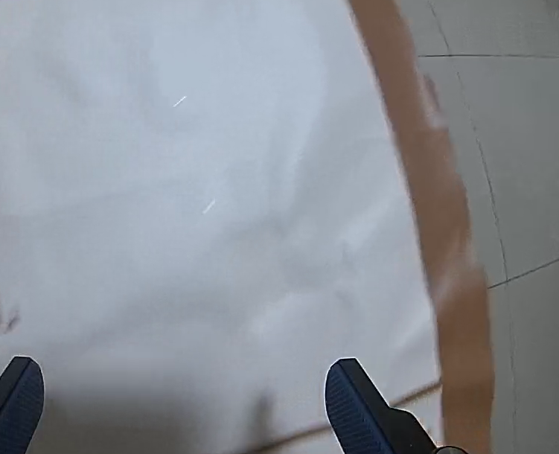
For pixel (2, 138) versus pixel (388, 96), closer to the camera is pixel (2, 138).
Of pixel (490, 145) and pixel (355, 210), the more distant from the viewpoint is pixel (490, 145).
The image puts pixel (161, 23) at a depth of 6 inches.
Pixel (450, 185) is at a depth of 8 inches.
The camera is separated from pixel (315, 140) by 7 inches.
